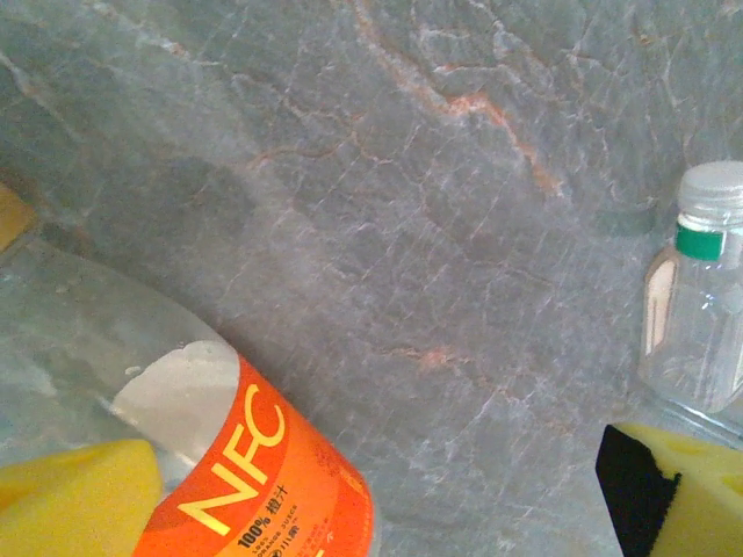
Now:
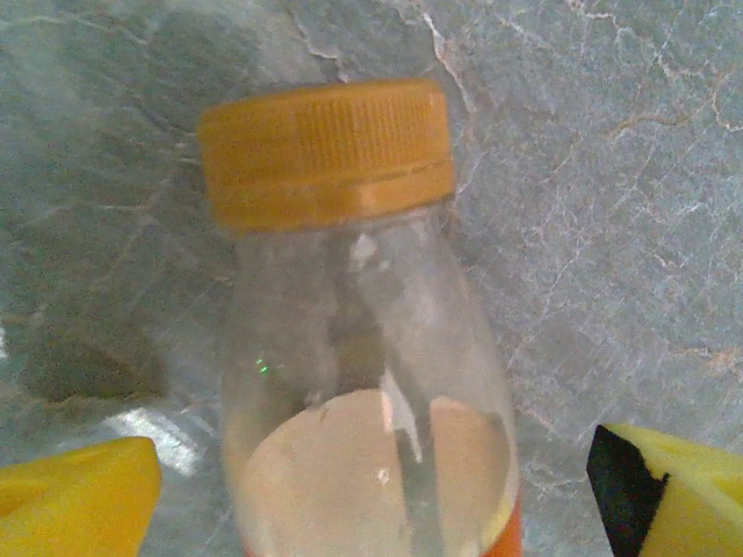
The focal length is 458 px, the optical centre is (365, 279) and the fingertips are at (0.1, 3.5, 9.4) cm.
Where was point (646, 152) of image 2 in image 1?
[294, 180]
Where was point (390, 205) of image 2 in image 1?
out of view
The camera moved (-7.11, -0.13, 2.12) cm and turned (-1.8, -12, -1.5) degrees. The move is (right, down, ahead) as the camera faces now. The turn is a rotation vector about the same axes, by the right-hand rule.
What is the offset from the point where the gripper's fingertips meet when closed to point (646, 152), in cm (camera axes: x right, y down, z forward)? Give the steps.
Same point in image 1: (294, 180)
Lens distortion: small
With the camera's turn undone = (294, 180) rotated by (1.8, 12, 1.5) degrees = (393, 165)
Parallax in x = 393 - 646 = -253 px
Pixels from centre = 393 - 365 = 28 px
Depth = (focal length * move right - pixels from centre * move ahead) / parallax = (458 * (-7.11) - 28 * 2.12) / (-253) = (-3256.38 - 59.36) / (-253) = -3315.74 / (-253) = 13.1 cm
Right of the camera = (x - centre x) * depth / focal length = (646 - 365) * 13.1 / 458 = 8.0 cm
Down from the camera = (y - centre y) * depth / focal length = (152 - 279) * 13.1 / 458 = -3.6 cm
From the fingertips = (right, down, depth) - fingertips = (8.0, -3.6, 13.1) - (0.1, 3.5, 9.4) = (7.9, -7.1, 3.7) cm
Would closing now pinch that exact spot? no
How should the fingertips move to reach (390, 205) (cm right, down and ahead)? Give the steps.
Same point in image 1: out of view, so can't triangulate
Depth by eye ~ 8.6 cm
Right of the camera = (x - centre x) * depth / focal length = (390 - 365) * 8.6 / 458 = 0.5 cm
Down from the camera = (y - centre y) * depth / focal length = (205 - 279) * 8.6 / 458 = -1.4 cm
From the fingertips = (right, down, depth) - fingertips = (0.5, -1.4, 8.6) - (0.1, 3.5, 9.4) = (0.4, -4.9, -0.8) cm
Would closing now pinch that exact spot? no
